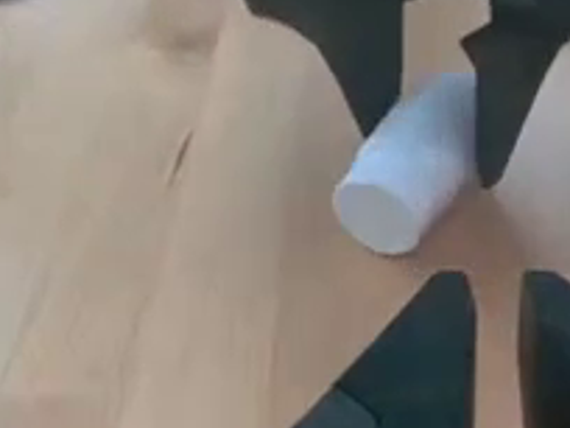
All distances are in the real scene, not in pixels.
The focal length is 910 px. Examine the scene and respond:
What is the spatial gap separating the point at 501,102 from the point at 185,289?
0.444ft

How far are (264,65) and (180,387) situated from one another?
189 mm

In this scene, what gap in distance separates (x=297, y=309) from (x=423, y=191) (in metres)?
0.062

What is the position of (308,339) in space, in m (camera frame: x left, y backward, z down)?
(-0.009, -0.321, 0.043)

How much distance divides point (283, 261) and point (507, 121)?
10.0cm

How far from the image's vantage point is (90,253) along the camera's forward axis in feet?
1.218

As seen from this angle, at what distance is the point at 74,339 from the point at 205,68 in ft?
0.552

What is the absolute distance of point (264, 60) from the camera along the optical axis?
1.489ft

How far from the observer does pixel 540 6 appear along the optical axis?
271 millimetres

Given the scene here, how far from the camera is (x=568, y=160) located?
1.197 feet

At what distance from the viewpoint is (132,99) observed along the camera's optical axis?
0.446m

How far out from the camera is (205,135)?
417mm

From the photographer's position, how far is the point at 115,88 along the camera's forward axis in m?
0.454

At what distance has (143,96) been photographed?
447 mm

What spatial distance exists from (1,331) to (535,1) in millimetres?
222

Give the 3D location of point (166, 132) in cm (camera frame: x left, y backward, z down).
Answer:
(5.2, -42.3, -3.7)

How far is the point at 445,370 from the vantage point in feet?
0.253

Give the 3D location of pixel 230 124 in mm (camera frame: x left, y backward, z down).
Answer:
(23, -419, -41)
